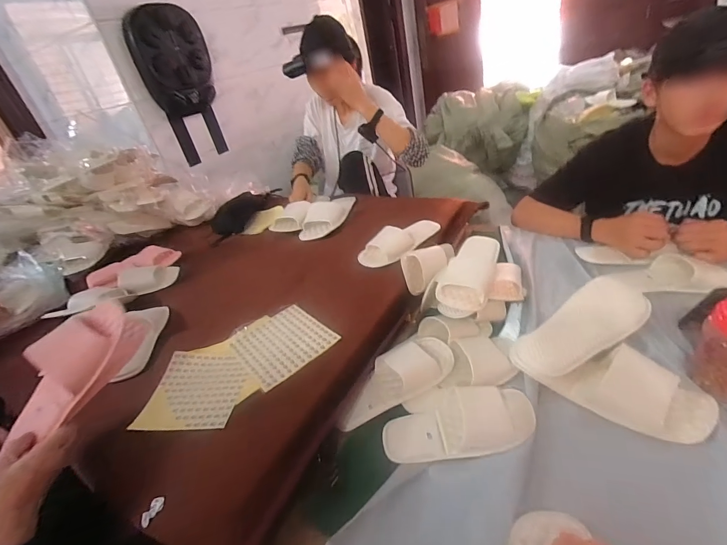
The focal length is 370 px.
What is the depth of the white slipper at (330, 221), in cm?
111.3
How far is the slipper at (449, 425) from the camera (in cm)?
55.7
